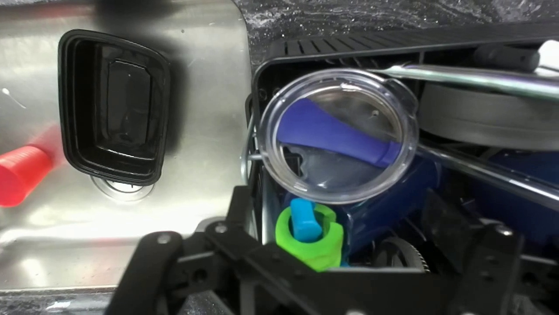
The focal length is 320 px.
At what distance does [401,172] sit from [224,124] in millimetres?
404

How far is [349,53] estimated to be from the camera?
174 mm

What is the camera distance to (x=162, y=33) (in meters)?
0.457

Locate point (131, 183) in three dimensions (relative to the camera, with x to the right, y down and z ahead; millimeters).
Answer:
(-243, 40, 525)

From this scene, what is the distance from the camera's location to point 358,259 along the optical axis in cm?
28.6

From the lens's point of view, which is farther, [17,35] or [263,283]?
[17,35]

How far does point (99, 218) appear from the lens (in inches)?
24.23

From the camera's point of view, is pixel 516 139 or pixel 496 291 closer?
pixel 496 291

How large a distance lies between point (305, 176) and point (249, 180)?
1.99 inches

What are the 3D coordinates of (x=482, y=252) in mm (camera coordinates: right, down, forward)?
(61, 28, 96)

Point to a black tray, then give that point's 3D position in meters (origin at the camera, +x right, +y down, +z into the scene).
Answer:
(114, 105), at (-0.265, -0.086, 0.515)

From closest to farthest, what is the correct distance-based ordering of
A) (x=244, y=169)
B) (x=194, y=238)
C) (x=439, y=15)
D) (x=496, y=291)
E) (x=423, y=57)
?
(x=496, y=291) < (x=194, y=238) < (x=423, y=57) < (x=244, y=169) < (x=439, y=15)

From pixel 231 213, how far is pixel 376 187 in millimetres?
78

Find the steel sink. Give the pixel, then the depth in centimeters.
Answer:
[205,109], 52.0 centimeters

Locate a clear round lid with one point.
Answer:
[338, 192]

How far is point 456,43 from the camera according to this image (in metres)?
0.171

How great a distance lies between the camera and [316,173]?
184 mm

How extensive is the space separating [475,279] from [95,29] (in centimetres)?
52.8

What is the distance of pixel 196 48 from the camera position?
468 mm

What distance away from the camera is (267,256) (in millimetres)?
93
